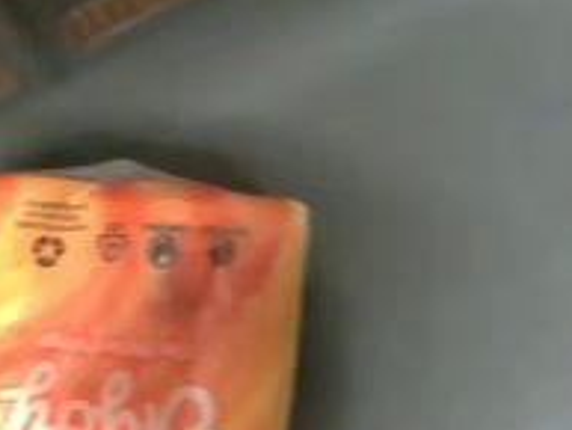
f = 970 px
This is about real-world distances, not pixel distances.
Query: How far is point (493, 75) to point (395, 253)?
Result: 3.3 centimeters
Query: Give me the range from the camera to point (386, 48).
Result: 16.2 centimeters
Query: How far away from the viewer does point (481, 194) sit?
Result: 16.1 centimeters
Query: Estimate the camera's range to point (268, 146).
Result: 16.1 centimeters
